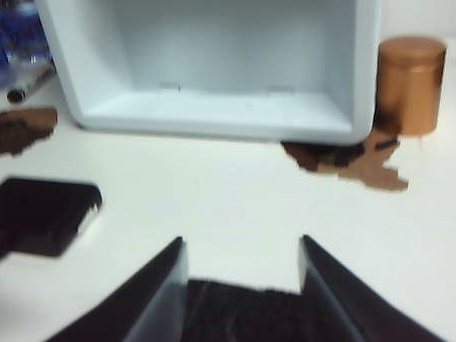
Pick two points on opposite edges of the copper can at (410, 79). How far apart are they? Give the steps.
Physical size ≈ 7.5 cm
Edge pixels: (407, 136), (413, 36)
Size in pixels = sqrt((413 - 407)^2 + (136 - 36)^2) = 100 px
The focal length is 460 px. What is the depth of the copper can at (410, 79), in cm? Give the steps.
Distance = focal length * physical size / size in pixels = 460 * 7.5 / 100 = 34.5 cm
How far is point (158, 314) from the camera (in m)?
0.09
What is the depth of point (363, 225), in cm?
27.3
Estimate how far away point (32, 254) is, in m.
0.27
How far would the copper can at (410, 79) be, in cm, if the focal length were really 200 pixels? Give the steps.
Distance = focal length * physical size / size in pixels = 200 * 7.5 / 100 = 15.0 cm
